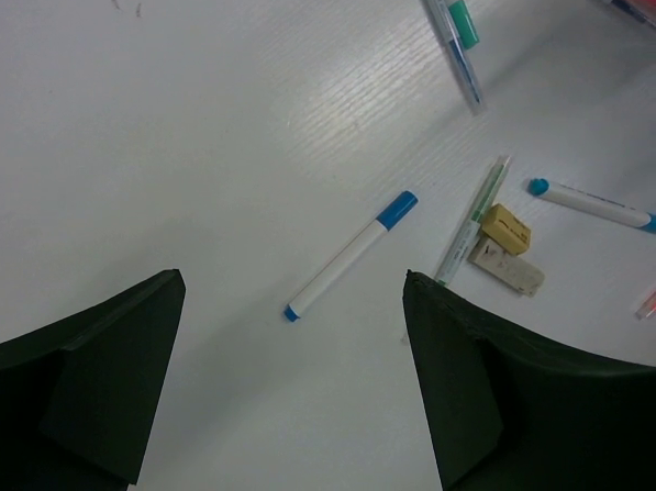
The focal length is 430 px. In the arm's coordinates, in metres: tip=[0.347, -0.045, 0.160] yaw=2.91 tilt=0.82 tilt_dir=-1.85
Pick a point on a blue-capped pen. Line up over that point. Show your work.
Blue-capped pen: pixel (352, 257)
Spot straight below the gripper: (288, 242)
Gap right in the picture ≈ 0.045 m
Gap up in the picture ≈ -0.011 m
Picture right, in the arm's axes = (cos(yaw), sin(yaw)) = (cos(2.91), sin(2.91)) = (-0.973, 0.230)
Picture up, in the arm's axes = (-sin(yaw), cos(yaw)) = (-0.230, -0.973)
Move = gap right × picture right + gap up × picture up = 0.045 × (-0.973, 0.230) + (-0.011) × (-0.230, -0.973) = (-0.041, 0.021) m
New position = tip + move = (0.347, -0.045) + (-0.041, 0.021) = (0.306, -0.024) m
Length of the move = √((-0.041)² + 0.021²) = 0.046 m
Lined up before moving (within 0.02 m)? 0.046 ≥ 0.02, so no
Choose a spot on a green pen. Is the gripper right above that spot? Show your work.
Green pen: pixel (469, 222)
Spot straight below the gripper: (288, 242)
Gap right in the picture ≈ 0.131 m
Gap up in the picture ≈ 0.012 m
Picture right, in the arm's axes = (cos(yaw), sin(yaw)) = (cos(2.91), sin(2.91)) = (-0.973, 0.230)
Picture up, in the arm's axes = (-sin(yaw), cos(yaw)) = (-0.230, -0.973)
Move = gap right × picture right + gap up × picture up = 0.131 × (-0.973, 0.230) + 0.012 × (-0.230, -0.973) = (-0.130, 0.018) m
New position = tip + move = (0.347, -0.045) + (-0.130, 0.018) = (0.217, -0.027) m
Length of the move = √((-0.130)² + 0.018²) = 0.131 m
Lined up (within 0.02 m)? 0.131 ≥ 0.02, so no
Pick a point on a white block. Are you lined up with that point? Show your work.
White block: pixel (508, 269)
Spot straight below the gripper: (288, 242)
Gap right in the picture ≈ 0.157 m
Gap up in the picture ≈ -0.022 m
Picture right, in the arm's axes = (cos(yaw), sin(yaw)) = (cos(2.91), sin(2.91)) = (-0.973, 0.230)
Picture up, in the arm's axes = (-sin(yaw), cos(yaw)) = (-0.230, -0.973)
Move = gap right × picture right + gap up × picture up = 0.157 × (-0.973, 0.230) + (-0.022) × (-0.230, -0.973) = (-0.148, 0.058) m
New position = tip + move = (0.347, -0.045) + (-0.148, 0.058) = (0.199, 0.013) m
Length of the move = √((-0.148)² + 0.058²) = 0.159 m
Lined up (within 0.02 m)? 0.159 ≥ 0.02, so no
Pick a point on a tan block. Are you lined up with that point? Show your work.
Tan block: pixel (506, 229)
Spot straight below the gripper: (288, 242)
Gap right in the picture ≈ 0.149 m
Gap up in the picture ≈ 0.008 m
Picture right, in the arm's axes = (cos(yaw), sin(yaw)) = (cos(2.91), sin(2.91)) = (-0.973, 0.230)
Picture up, in the arm's axes = (-sin(yaw), cos(yaw)) = (-0.230, -0.973)
Move = gap right × picture right + gap up × picture up = 0.149 × (-0.973, 0.230) + 0.008 × (-0.230, -0.973) = (-0.147, 0.026) m
New position = tip + move = (0.347, -0.045) + (-0.147, 0.026) = (0.200, -0.019) m
Length of the move = √((-0.147)² + 0.026²) = 0.149 m
Lined up (within 0.02 m)? 0.149 ≥ 0.02, so no
